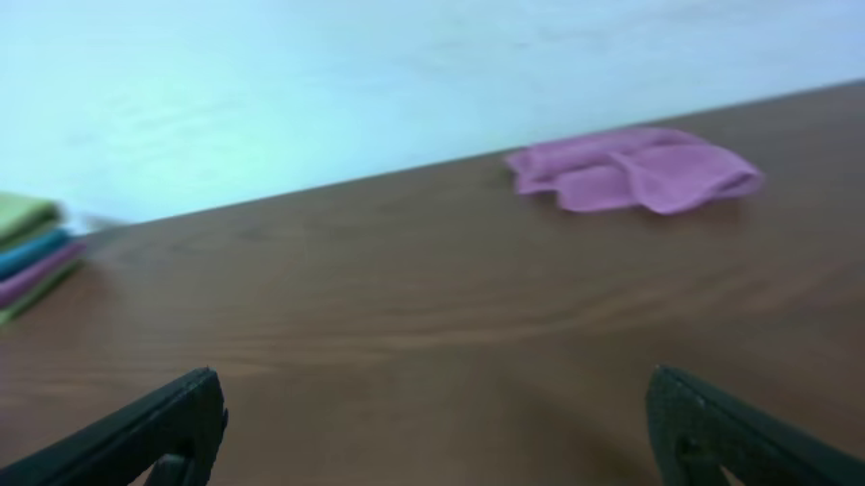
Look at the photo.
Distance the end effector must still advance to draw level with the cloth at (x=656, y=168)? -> 13.3 inches
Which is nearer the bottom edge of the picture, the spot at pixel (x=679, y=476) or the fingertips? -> the spot at pixel (x=679, y=476)
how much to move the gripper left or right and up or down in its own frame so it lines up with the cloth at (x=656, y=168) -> right: 8.5 inches; down: 1.5 inches
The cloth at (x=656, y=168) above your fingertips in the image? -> yes
